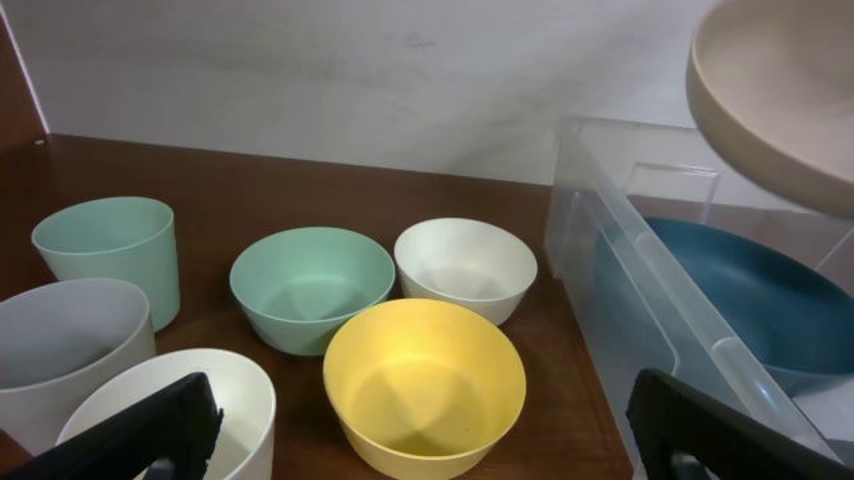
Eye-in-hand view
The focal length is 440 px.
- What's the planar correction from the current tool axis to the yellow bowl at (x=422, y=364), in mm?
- Move 4 mm left and 142 mm down.
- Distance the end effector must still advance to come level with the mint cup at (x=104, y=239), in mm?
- Roughly 209 mm ahead of the tips.
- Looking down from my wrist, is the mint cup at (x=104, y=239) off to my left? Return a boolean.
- true
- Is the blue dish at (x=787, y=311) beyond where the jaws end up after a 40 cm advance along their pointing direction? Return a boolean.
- false
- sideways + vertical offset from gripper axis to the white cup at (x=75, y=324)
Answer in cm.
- Move the gripper 19.6 cm left and 7.5 cm down.
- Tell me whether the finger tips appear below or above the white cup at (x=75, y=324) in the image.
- In the image, the finger tips are below the white cup at (x=75, y=324).
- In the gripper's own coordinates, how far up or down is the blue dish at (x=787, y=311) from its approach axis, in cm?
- In gripper coordinates, the vertical correction needed to align with the blue dish at (x=787, y=311) is 14.0 cm down.
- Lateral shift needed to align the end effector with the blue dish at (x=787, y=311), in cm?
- Best guess: 30.3 cm right.
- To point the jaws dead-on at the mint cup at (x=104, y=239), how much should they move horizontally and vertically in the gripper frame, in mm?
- To line the gripper up with the mint cup at (x=104, y=239) in its own frame, it should move 236 mm left and 64 mm down.
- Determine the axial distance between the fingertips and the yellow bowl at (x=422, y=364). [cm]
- 16.7 cm or so.
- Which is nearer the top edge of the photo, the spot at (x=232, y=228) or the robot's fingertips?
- The spot at (x=232, y=228) is nearer the top of the photo than the robot's fingertips.
